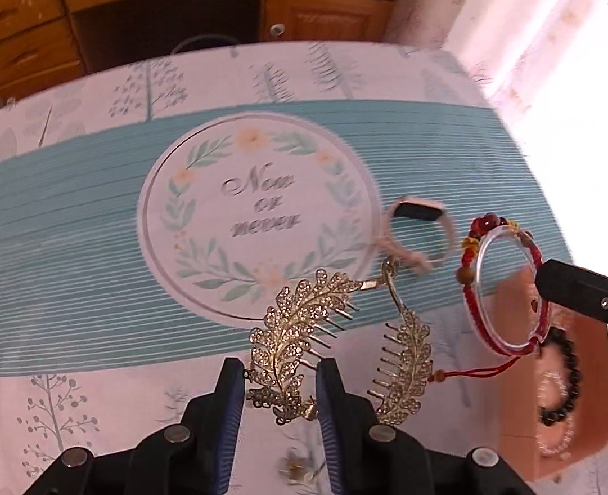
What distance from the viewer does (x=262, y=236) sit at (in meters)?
0.268

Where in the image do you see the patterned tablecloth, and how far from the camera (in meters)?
(66, 258), 0.236 meters

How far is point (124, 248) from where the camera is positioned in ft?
0.813

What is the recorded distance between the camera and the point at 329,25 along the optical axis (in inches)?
31.28

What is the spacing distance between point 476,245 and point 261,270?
0.532 feet

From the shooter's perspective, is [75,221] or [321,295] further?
[75,221]

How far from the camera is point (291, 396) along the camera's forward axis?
11.5cm

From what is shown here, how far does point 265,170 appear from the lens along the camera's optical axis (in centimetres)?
29.4

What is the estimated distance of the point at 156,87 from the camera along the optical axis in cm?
32.4

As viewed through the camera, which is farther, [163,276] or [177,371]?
[163,276]

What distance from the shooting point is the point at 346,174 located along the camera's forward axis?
0.999ft

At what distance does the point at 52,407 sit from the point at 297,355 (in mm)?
213

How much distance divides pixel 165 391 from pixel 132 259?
10.5 cm

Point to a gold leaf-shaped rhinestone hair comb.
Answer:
(291, 337)

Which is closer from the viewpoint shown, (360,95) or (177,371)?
(177,371)

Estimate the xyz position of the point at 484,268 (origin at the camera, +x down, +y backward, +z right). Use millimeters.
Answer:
(17, -287, 167)

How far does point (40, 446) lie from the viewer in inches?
6.78

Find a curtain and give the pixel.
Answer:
(600, 61)

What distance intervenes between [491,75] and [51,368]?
0.804 m

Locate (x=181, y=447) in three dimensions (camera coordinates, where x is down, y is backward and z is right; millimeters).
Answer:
(44, -64, -27)
